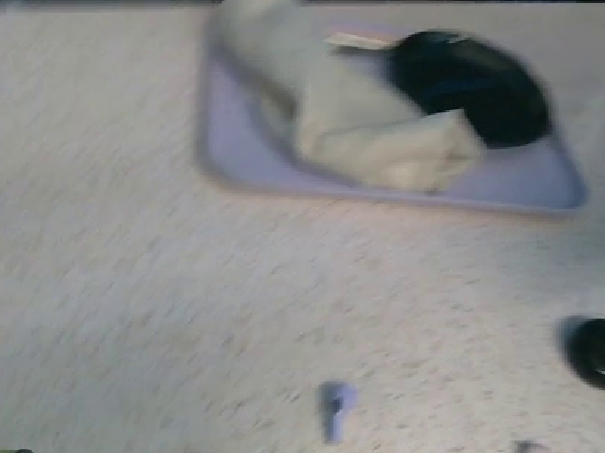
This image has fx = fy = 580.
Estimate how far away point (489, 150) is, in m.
0.478
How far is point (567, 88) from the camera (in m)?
0.570
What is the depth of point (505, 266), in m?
0.412
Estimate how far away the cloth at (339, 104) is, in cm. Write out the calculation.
Real span ≈ 23.7 cm
Edges: (218, 10), (445, 186)
Span in pixels = √((445 - 218)² + (186 - 10)²) = 287 px
Distance = focal length · real span / span in pixels = 580 · 23.7 / 287 = 47.9 cm
